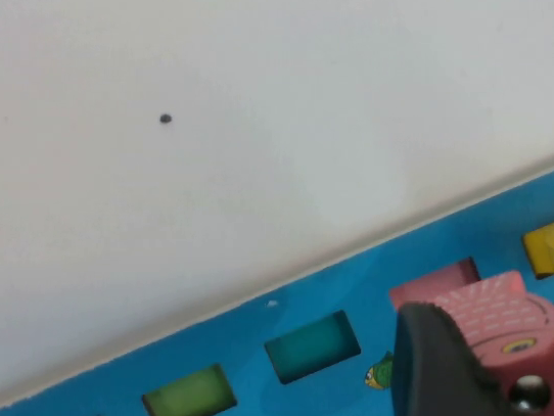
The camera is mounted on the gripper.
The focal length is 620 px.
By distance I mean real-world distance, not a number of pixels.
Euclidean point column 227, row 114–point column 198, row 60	0.016m
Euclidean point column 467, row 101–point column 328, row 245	0.056m
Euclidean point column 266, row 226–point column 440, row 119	0.057m
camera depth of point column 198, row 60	0.171m
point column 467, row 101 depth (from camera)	0.175m
